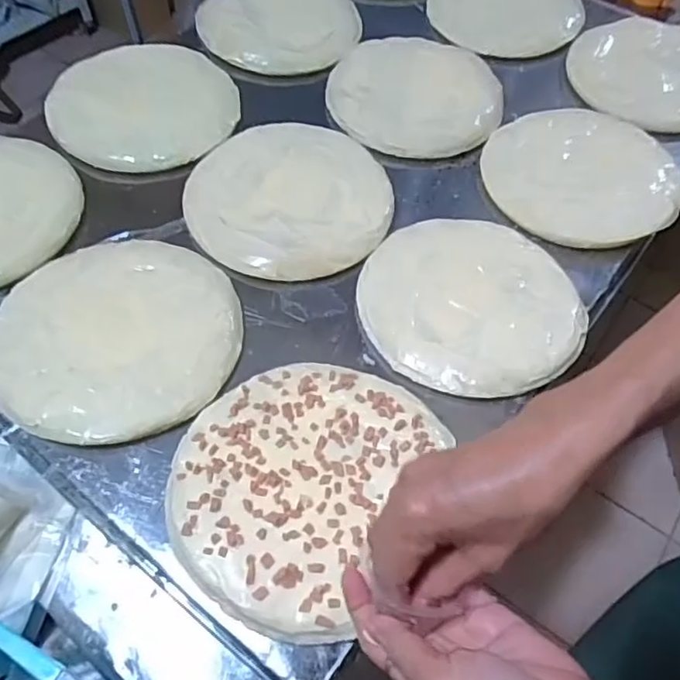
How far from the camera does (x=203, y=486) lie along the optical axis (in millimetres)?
424

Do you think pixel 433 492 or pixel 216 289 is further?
pixel 216 289

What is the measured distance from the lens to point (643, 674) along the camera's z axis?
1.670 feet

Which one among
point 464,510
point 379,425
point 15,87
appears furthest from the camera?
point 15,87

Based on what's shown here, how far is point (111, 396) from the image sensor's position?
46.1 centimetres

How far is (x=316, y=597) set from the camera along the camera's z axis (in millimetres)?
388

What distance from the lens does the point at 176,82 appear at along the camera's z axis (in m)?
0.696

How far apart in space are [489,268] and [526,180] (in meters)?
0.140

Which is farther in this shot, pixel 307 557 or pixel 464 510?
pixel 307 557

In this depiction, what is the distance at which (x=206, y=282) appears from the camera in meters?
0.537

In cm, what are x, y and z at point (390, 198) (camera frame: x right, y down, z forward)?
(5.2, -14.4, 61.2)

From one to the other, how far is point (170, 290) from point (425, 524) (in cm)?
33.2

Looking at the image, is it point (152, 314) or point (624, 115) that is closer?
point (152, 314)

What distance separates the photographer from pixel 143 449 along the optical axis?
0.458 meters

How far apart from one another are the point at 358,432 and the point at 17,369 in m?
0.272

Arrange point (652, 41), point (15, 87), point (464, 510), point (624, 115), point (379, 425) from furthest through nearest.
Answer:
point (15, 87)
point (652, 41)
point (624, 115)
point (379, 425)
point (464, 510)

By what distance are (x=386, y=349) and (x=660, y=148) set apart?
1.327 ft

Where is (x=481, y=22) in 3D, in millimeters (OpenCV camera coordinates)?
(183, -412, 778)

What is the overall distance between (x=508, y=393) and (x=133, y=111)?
49.7 centimetres

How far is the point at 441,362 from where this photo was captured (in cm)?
50.5

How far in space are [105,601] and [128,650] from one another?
0.123 feet

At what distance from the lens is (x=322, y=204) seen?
0.594 metres

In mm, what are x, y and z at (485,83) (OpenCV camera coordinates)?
(177, -310, 726)
